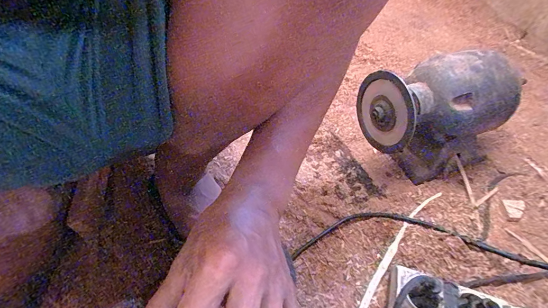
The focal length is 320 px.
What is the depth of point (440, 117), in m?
0.465
